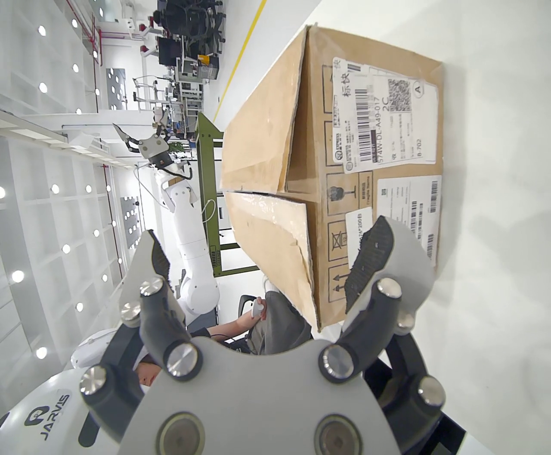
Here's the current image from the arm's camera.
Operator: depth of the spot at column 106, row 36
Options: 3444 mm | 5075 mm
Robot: 5075 mm
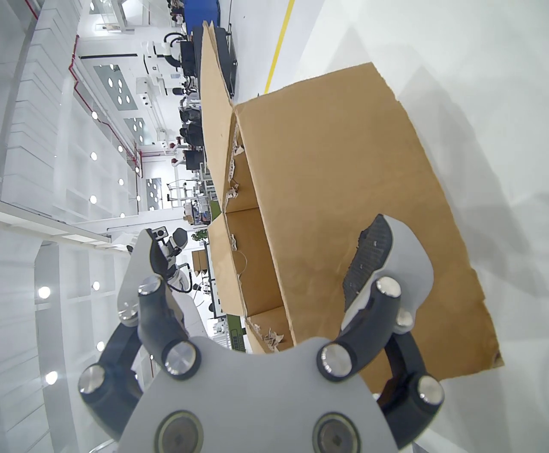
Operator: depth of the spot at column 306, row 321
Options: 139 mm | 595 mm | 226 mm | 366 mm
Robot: 139 mm
